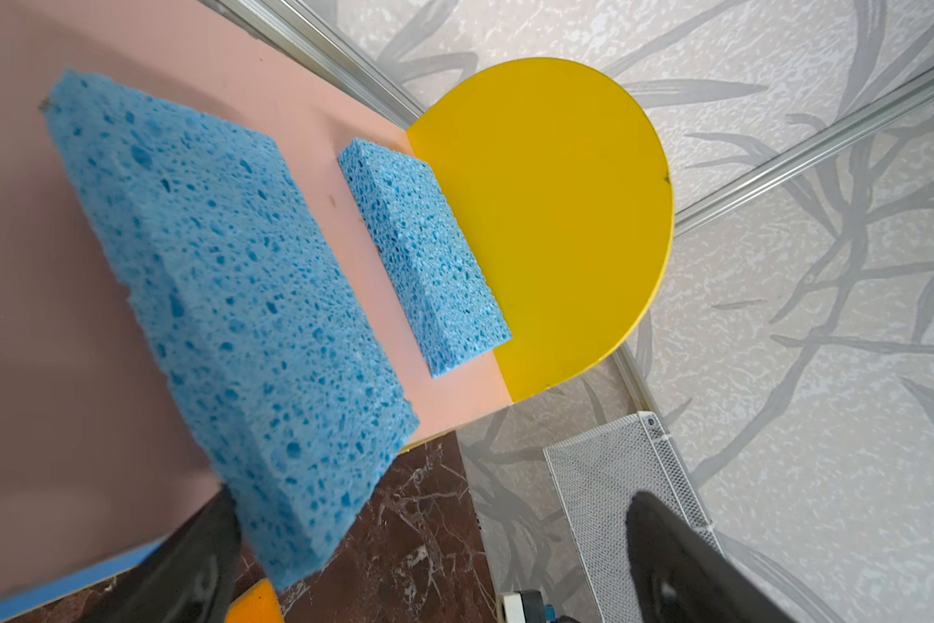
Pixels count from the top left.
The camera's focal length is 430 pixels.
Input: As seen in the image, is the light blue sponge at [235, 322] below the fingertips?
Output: no
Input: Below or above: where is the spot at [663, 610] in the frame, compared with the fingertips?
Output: below
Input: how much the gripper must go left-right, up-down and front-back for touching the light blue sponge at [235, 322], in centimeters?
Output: left: 4.4, up: 3.5 and forward: 2.1
